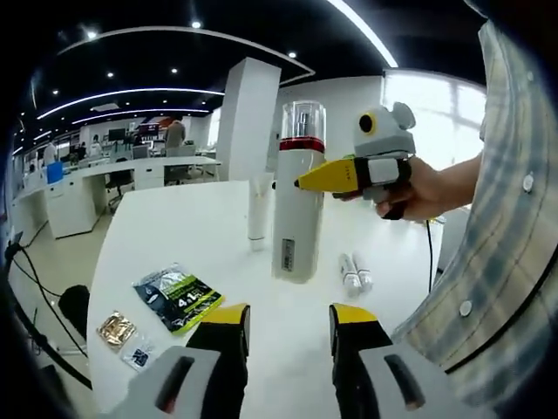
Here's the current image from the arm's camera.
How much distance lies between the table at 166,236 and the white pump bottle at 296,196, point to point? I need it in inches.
It comes to 17.3in.
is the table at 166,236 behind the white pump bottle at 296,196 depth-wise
Yes
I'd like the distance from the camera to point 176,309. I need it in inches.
I'd say 9.0in.
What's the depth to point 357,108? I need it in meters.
2.344m from the camera.
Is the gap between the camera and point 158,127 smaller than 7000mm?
Yes
